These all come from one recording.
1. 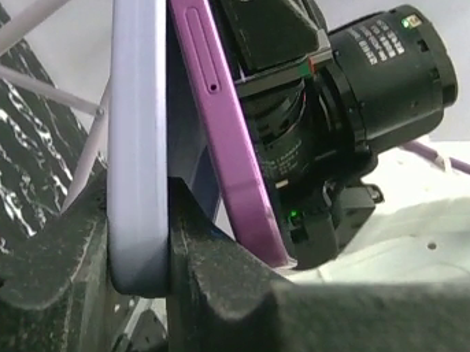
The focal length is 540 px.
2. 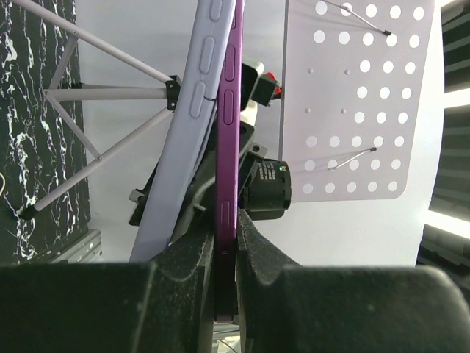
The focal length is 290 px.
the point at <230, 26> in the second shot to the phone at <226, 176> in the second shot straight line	50 mm.
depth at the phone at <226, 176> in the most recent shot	99 mm.
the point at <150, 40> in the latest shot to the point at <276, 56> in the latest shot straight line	330 mm.
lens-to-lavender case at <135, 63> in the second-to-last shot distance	104 mm.
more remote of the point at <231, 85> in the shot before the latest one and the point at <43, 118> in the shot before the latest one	The point at <43, 118> in the shot before the latest one.
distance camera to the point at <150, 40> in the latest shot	730 mm.
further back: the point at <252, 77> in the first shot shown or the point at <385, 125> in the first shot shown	The point at <385, 125> in the first shot shown.
